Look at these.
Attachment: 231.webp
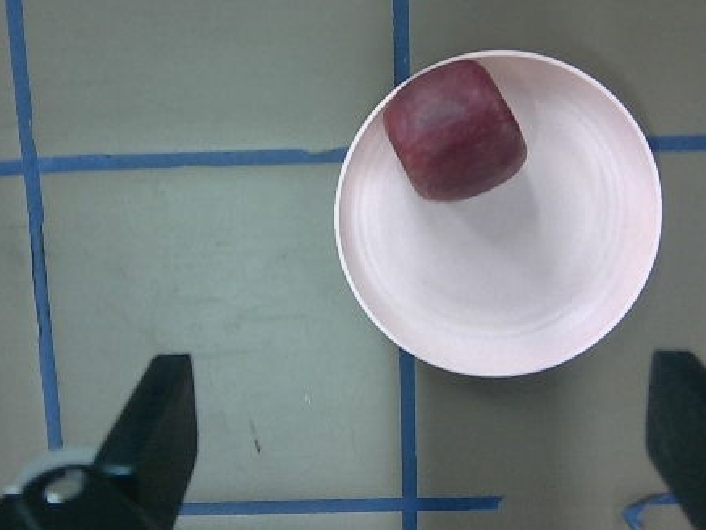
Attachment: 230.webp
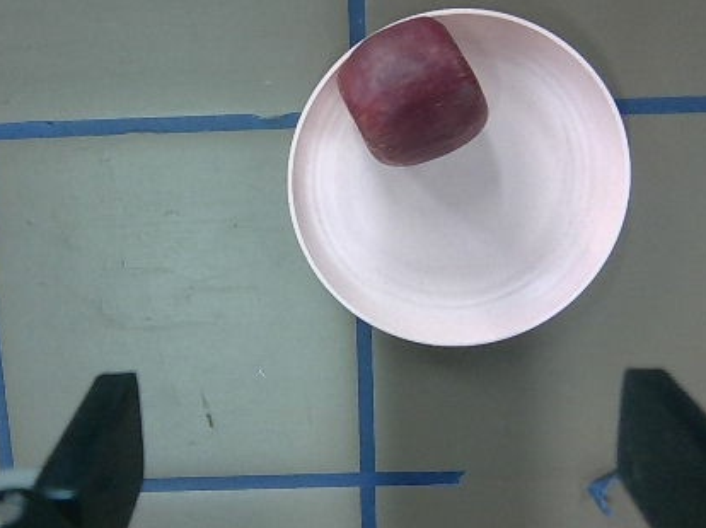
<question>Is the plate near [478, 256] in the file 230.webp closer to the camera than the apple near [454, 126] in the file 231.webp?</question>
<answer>no</answer>
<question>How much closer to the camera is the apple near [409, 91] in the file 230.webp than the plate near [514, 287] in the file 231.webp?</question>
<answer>8.3cm</answer>
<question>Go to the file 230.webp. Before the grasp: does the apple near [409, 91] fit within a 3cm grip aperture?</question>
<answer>no</answer>
